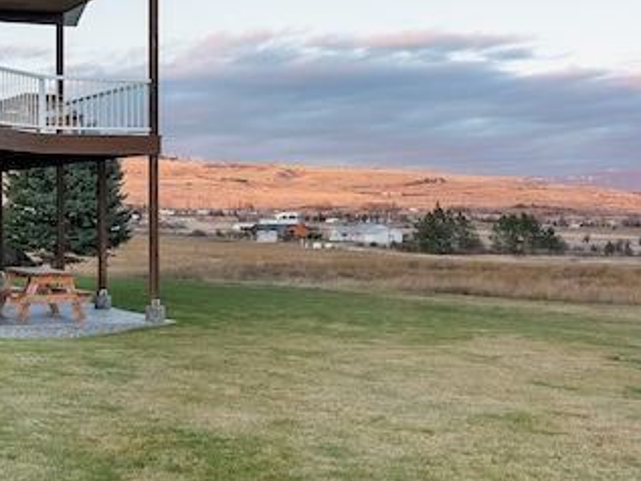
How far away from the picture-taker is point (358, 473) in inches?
320

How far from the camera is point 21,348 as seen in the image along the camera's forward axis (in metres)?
13.7

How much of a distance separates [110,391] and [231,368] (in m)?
2.39

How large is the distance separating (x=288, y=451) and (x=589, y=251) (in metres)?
34.0

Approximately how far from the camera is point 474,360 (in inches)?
607

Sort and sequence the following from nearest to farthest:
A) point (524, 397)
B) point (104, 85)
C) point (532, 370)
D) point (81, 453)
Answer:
point (81, 453)
point (524, 397)
point (532, 370)
point (104, 85)

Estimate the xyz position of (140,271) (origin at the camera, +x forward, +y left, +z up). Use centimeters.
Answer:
(3776, 611, -107)

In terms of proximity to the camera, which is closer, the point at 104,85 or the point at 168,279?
the point at 104,85

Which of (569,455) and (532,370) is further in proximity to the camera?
(532,370)

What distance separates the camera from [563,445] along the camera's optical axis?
379 inches

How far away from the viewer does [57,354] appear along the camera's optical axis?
13.5 metres

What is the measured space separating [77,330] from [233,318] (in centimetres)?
386

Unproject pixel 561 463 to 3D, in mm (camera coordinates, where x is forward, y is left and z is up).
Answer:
(8903, -1838, -1718)

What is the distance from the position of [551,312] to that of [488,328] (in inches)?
209

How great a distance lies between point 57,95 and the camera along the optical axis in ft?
56.1

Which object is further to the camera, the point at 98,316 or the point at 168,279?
the point at 168,279

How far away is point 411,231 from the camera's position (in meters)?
44.5

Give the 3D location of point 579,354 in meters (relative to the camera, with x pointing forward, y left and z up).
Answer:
(16.95, -3.77, -1.67)

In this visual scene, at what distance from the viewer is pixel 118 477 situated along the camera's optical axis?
24.9 feet

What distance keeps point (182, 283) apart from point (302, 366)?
15348 mm

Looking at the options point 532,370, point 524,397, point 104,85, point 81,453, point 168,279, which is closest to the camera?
point 81,453

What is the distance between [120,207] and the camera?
34906mm

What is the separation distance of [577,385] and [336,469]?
612 cm
